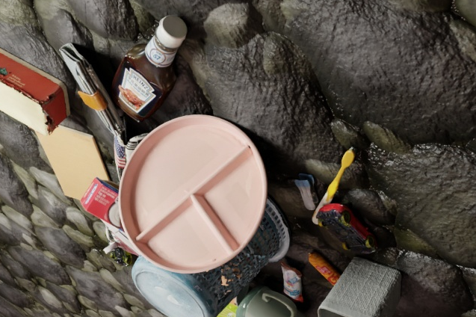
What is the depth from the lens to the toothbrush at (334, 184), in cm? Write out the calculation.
Edge pixels: (353, 147), (313, 223)
Physical size across the line of sight ~ 11.8 cm
Size in the image = sqrt((353 - 313)**2 + (223 - 147)**2) = 86 px
Focal length ~ 690 px
Depth = focal length * physical size / size in the image = 690 * 11.8 / 86 = 94.7 cm
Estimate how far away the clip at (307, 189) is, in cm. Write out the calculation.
Edge pixels: (299, 173), (315, 209)
Physical size across the line of sight ~ 5.5 cm
Size in the image = sqrt((315 - 299)**2 + (209 - 173)**2) = 39 px
Depth = focal length * physical size / size in the image = 690 * 5.5 / 39 = 97.3 cm
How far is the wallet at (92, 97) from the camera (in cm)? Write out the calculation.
Edge pixels: (67, 43), (123, 140)
Physical size across the line of sight ~ 16.9 cm
Size in the image = sqrt((123 - 67)**2 + (140 - 43)**2) = 112 px
Depth = focal length * physical size / size in the image = 690 * 16.9 / 112 = 104.1 cm
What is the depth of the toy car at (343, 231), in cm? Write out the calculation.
Edge pixels: (323, 206), (373, 251)
Physical size across the line of sight ~ 9.7 cm
Size in the image = sqrt((373 - 323)**2 + (251 - 206)**2) = 67 px
Depth = focal length * physical size / size in the image = 690 * 9.7 / 67 = 99.9 cm
